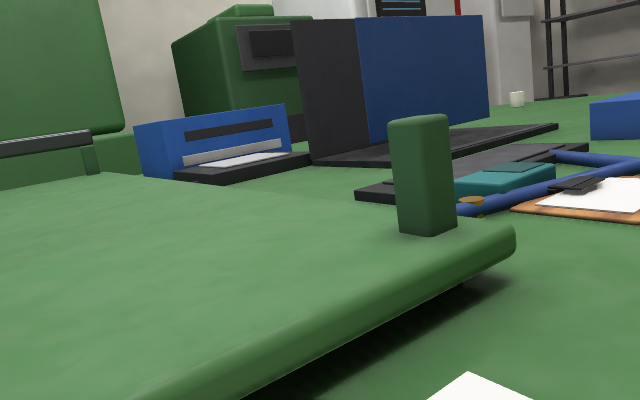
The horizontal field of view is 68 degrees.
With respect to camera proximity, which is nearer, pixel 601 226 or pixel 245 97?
pixel 601 226

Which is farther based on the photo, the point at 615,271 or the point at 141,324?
the point at 615,271

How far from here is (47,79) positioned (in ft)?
7.613

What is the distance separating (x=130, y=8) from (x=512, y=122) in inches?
126.27

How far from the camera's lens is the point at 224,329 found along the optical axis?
0.254 meters

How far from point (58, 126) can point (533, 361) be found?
8.465 ft

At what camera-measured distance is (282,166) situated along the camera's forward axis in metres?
1.240

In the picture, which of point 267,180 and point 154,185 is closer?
point 154,185

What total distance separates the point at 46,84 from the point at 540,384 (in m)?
2.622

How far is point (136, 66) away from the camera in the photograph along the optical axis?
3.744 m

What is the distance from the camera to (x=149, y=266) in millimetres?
392

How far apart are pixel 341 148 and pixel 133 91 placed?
296.5 centimetres

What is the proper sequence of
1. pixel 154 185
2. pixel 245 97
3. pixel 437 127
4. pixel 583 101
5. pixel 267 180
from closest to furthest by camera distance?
pixel 437 127
pixel 154 185
pixel 267 180
pixel 583 101
pixel 245 97

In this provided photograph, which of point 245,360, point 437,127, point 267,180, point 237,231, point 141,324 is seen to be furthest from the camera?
point 267,180

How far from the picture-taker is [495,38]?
4.184 metres

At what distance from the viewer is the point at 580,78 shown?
16.252 feet

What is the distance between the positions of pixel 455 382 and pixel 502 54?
452.3 centimetres

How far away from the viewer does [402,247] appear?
34.4 centimetres

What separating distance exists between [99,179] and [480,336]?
1.195 metres

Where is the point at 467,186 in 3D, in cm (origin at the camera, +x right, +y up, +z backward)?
(19.3, 1.8, -61.6)

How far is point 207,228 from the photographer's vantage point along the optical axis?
1.636ft

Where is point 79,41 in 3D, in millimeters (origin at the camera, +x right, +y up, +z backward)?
(-1220, 804, -2390)

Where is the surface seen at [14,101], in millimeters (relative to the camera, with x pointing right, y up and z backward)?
(-1458, 470, -2248)
